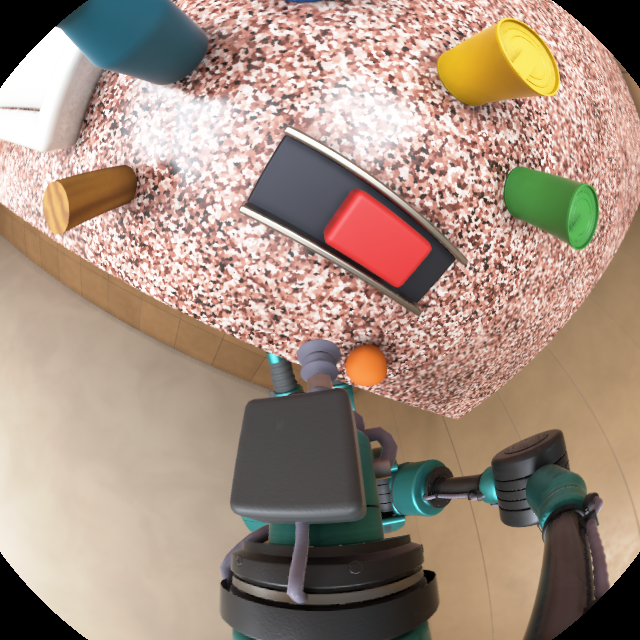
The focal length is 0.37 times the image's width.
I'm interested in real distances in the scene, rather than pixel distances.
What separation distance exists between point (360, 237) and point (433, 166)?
10.3cm

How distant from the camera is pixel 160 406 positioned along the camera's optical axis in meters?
1.11

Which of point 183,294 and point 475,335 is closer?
point 183,294

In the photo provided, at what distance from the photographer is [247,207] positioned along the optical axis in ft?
0.55

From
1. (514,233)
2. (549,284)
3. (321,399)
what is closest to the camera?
(321,399)

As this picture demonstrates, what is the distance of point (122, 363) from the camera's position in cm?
111.0

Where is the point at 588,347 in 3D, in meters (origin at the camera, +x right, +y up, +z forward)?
(1.009, -0.103, 0.475)

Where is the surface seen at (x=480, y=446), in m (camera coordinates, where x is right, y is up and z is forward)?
(0.684, -0.539, 0.753)

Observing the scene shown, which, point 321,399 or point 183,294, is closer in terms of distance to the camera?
point 321,399

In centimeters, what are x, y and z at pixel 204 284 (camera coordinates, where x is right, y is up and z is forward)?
(-12.3, 3.8, 23.1)

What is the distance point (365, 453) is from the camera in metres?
0.07

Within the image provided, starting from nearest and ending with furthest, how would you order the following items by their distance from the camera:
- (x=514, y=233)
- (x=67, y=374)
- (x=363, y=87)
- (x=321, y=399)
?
(x=321, y=399), (x=363, y=87), (x=514, y=233), (x=67, y=374)

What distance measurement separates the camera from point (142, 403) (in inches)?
41.17

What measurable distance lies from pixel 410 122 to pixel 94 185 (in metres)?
0.26

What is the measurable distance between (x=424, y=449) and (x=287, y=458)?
1257 mm

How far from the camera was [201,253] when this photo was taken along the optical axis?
21.0cm

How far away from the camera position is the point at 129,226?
0.599 feet

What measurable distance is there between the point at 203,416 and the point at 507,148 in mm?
1608

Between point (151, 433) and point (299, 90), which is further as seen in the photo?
point (151, 433)

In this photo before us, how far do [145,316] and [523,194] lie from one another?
5.743 feet

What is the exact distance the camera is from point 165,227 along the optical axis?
7.47 inches

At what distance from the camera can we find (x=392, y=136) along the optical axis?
0.496 ft

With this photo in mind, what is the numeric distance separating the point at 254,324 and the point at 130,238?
6.97 inches
